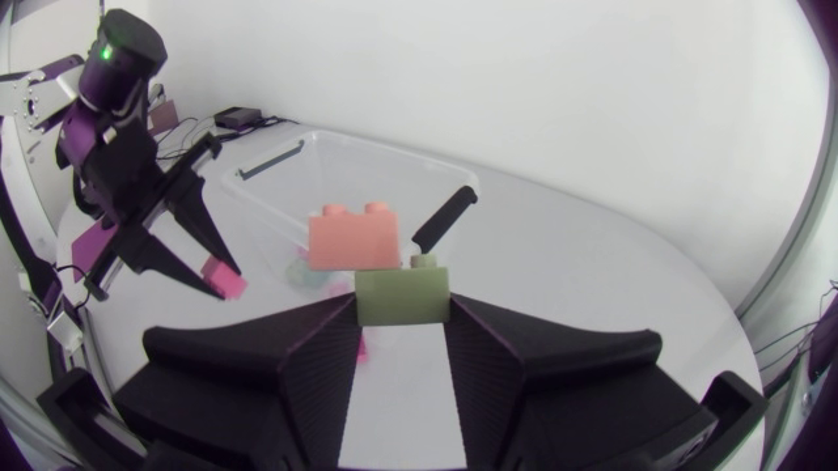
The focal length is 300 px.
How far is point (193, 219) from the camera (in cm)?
18.0
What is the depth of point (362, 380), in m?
0.310
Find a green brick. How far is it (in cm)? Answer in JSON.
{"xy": [402, 295], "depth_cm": 9.9}
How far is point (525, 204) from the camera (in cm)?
61.2
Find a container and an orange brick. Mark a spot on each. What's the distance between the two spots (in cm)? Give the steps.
Container: at (392, 149), depth ≈ 38.3 cm
Orange brick: at (354, 238), depth ≈ 10.3 cm
Gap across the image ≈ 9.9 cm
Depth gap = 38.3 - 10.3 = 28.0 cm
Total distance = sqrt(gap across the image^2 + depth gap^2) = sqrt(9.9^2 + 28.0^2) = 29.7 cm
